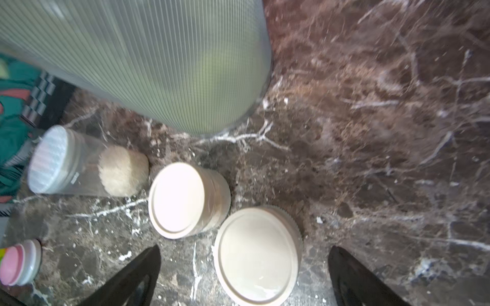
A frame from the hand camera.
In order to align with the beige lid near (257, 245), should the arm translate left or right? right
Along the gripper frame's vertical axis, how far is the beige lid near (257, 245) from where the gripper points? 4.6 centimeters down
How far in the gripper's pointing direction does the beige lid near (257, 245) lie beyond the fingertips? 4.1 centimeters
